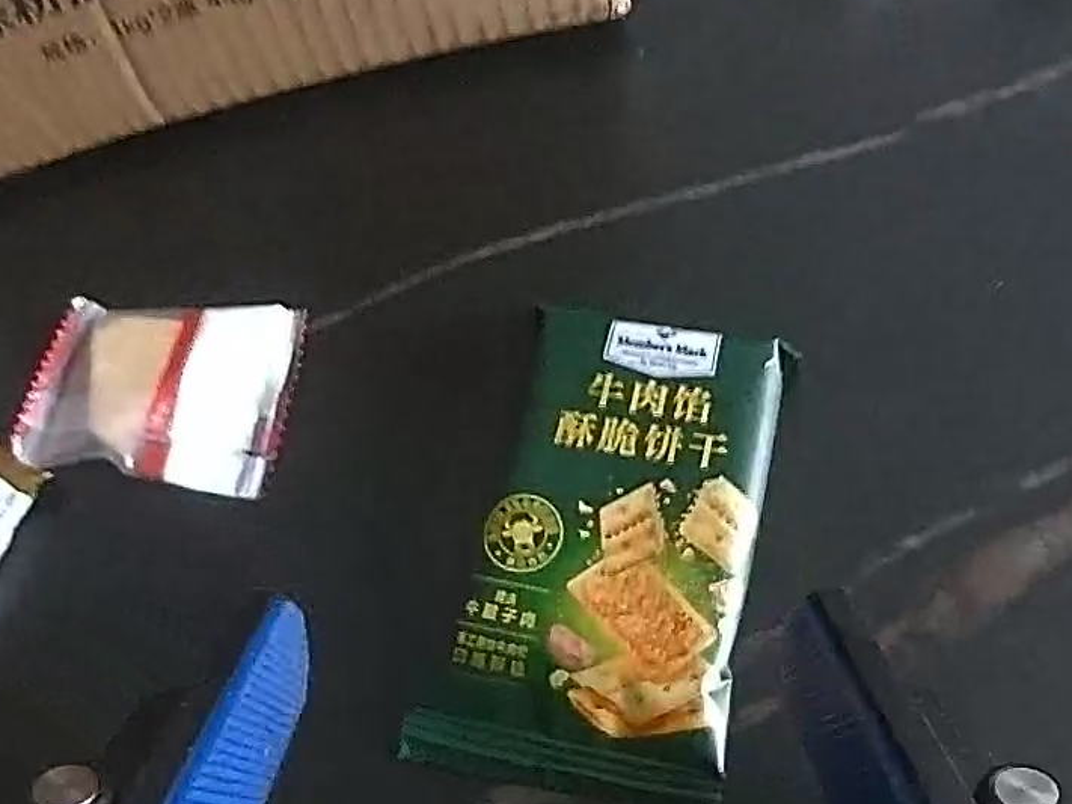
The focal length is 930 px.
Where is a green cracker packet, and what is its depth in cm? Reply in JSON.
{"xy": [585, 672], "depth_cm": 14.2}
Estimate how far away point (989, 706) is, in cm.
13.7
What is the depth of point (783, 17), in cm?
23.2
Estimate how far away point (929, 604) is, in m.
0.15
